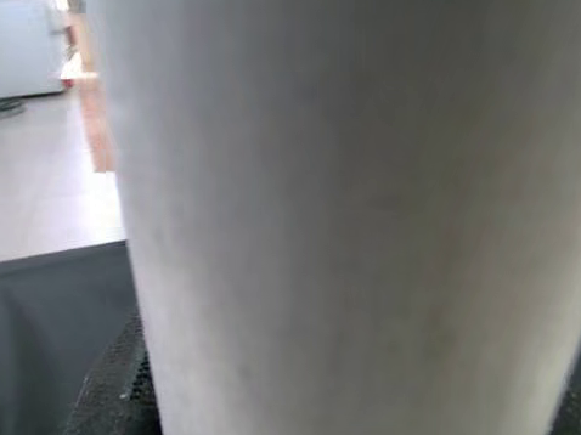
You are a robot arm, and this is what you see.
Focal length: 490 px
Prompt: So how far away from us is the surface at <51, 299> in this picture in inches? Just the number.
Response: 13.3

Prompt: Is the surface at <207, 275> further back in the scene than the surface at <23, 394>?
Response: Nope.

Prompt: How far back from the lens is the surface at <486, 116> in inches? Just the number.
Response: 1.7

Prompt: Estimate how far the surface at <560, 39> lies from the surface at <163, 397> in the physical scene. In inches, please. Just the number.
Response: 2.3

